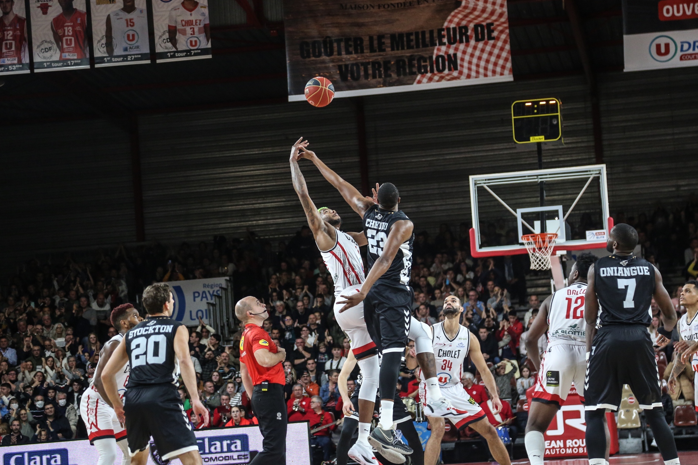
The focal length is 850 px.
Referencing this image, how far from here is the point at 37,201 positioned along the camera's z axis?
91.9ft

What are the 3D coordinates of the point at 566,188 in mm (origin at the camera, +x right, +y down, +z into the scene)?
(5707, -1165, 22337)

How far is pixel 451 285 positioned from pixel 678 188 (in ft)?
27.8

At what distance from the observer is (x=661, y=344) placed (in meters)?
13.8

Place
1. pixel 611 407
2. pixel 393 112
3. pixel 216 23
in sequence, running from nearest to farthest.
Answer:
pixel 611 407, pixel 216 23, pixel 393 112

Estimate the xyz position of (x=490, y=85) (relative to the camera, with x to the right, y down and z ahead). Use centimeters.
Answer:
(425, -441, 2562)

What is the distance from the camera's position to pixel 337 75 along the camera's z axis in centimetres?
1781

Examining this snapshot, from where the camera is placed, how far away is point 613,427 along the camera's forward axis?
14062mm

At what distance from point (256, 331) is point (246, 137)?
18.3 metres

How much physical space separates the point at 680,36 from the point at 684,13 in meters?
0.44

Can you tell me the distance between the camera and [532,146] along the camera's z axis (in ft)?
82.9

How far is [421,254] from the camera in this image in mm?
23294

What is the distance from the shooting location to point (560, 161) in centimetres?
2504

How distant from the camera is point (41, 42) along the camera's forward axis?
18.3 meters

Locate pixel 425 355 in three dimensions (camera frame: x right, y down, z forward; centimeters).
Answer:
(82, 132, 911)

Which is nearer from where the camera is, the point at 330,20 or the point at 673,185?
the point at 330,20

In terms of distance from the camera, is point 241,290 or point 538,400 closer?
point 538,400

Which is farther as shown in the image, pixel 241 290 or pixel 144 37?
pixel 241 290

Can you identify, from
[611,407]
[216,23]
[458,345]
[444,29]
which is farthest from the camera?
[216,23]

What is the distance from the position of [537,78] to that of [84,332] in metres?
14.6

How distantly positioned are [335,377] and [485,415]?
694 centimetres

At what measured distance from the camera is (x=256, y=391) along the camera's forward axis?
31.3ft

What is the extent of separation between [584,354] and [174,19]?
12.7m
